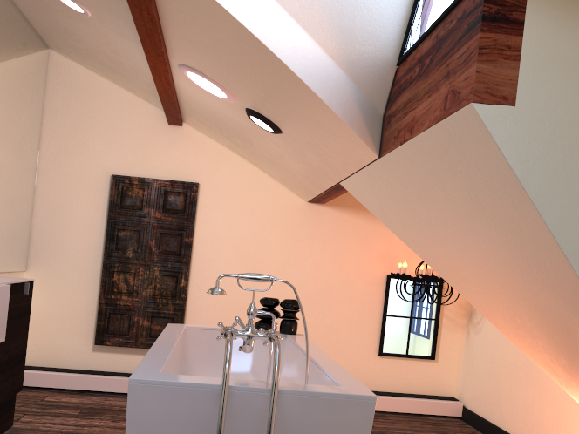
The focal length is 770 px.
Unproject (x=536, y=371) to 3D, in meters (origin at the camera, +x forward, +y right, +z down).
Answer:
(4.64, 1.50, 0.94)

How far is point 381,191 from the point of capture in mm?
3687

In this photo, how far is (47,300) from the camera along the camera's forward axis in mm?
5740

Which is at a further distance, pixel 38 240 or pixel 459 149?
pixel 38 240

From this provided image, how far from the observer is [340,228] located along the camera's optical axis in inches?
236

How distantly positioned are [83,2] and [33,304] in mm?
2638

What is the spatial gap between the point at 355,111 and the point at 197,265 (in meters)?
2.86

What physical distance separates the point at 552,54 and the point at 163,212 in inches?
157

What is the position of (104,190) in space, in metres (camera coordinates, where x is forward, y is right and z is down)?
(5.83, -1.39, -0.20)

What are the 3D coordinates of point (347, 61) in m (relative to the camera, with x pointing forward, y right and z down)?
(3.21, 0.24, -0.63)

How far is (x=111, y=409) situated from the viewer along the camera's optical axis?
504 cm

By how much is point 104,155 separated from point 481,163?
4.01m

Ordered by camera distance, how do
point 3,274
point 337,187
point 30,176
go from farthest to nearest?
point 30,176 → point 3,274 → point 337,187

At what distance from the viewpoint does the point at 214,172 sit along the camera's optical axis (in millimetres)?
5924

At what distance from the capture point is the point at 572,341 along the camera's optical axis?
2.53 meters

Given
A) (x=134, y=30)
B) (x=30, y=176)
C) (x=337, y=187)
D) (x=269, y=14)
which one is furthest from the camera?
(x=30, y=176)

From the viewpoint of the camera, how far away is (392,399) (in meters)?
5.72

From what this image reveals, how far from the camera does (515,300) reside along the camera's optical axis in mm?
2810

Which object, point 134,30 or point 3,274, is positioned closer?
point 134,30

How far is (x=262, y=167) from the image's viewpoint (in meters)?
5.83

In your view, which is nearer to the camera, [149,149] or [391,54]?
[391,54]

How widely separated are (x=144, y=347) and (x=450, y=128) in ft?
12.7

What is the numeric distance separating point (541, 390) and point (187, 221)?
278 centimetres
